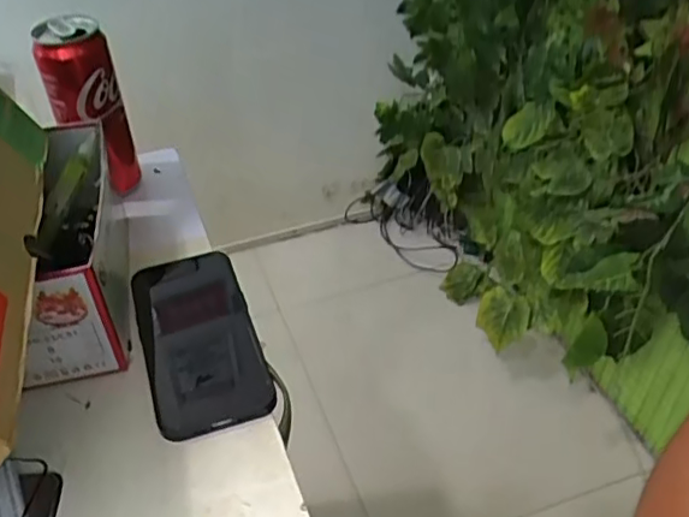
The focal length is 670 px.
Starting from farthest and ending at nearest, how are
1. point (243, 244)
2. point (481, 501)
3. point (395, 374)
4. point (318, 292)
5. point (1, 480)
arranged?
point (243, 244) → point (318, 292) → point (395, 374) → point (481, 501) → point (1, 480)

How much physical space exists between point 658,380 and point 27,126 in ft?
3.454

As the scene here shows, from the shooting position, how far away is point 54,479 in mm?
385

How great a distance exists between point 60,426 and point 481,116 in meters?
1.182

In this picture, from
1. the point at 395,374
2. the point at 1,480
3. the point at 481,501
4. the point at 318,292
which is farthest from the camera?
the point at 318,292

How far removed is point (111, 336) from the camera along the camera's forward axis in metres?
0.422

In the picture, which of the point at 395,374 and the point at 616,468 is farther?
the point at 395,374

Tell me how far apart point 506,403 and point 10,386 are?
3.737ft

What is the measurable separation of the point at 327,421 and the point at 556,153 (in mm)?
629

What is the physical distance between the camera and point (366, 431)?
126.9 cm

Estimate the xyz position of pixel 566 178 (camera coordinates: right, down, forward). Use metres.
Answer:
(0.333, -0.120, 1.030)

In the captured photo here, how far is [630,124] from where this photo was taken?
967 mm

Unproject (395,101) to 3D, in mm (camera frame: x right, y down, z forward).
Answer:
(120, -376, 1619)

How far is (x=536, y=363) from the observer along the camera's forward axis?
1.354 meters

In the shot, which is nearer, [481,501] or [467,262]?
[481,501]

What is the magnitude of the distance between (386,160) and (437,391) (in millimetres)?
618

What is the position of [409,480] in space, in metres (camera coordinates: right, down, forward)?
(0.115, 0.396, 1.209)

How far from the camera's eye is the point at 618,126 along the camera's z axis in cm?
96.7

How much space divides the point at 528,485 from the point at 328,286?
0.592 meters

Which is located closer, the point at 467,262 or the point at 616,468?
the point at 616,468

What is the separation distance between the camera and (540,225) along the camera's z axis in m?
1.111

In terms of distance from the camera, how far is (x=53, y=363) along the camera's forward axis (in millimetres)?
423

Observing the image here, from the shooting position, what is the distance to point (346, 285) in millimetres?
1540
